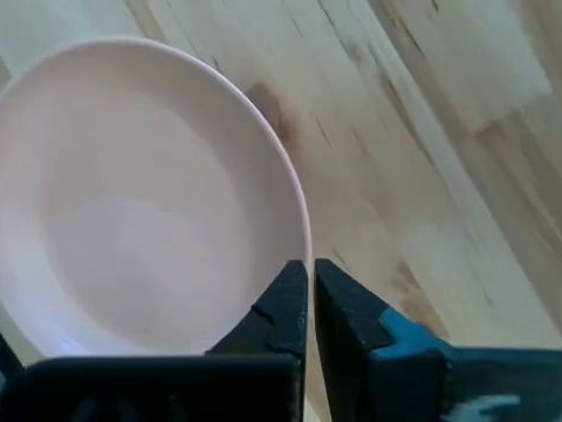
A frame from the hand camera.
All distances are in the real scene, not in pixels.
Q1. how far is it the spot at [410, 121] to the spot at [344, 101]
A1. ~3 cm

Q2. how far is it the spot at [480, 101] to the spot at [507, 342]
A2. ~12 cm

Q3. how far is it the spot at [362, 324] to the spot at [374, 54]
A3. ~14 cm

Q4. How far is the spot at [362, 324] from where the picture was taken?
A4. ~7 cm

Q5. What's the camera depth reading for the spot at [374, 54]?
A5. ~17 cm

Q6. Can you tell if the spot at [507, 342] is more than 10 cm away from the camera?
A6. Yes

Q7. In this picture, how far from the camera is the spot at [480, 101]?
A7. ~17 cm

